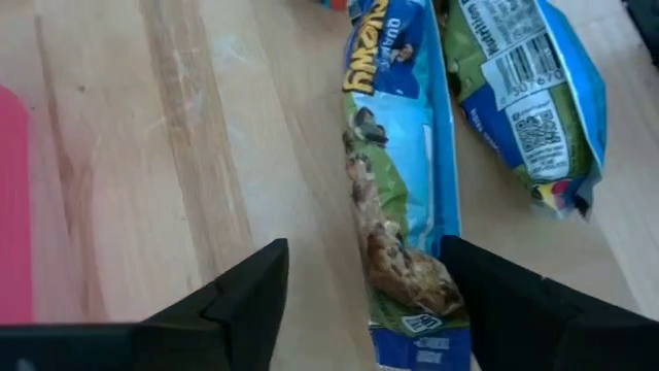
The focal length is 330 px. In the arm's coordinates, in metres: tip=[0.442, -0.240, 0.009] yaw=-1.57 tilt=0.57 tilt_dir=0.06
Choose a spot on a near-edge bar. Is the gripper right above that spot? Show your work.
Near-edge bar: at (402, 196)
Going straight down, the gripper lands at: (362, 247)
Error right in the image ~ 0.010 m
Error up in the image ~ 0.013 m
Image right, in the arm's axes = (cos(yaw), sin(yaw)) = (cos(-1.57), sin(-1.57)) = (0.001, -1.000)
Image up, in the arm's axes = (-sin(yaw), cos(yaw)) = (1.000, 0.001)
Move = error right * image right + error up * image up = 0.010 * (0.001, -1.000) + 0.013 * (1.000, 0.001) = (0.013, -0.010) m
Goal = tip + move = (0.442, -0.240) + (0.013, -0.010) = (0.455, -0.250) m
Length of the move = sqrt(0.013**2 + (-0.010)**2) = 0.016 m
Lined up (within 0.02 m)? 0.016 < 0.02, so yes
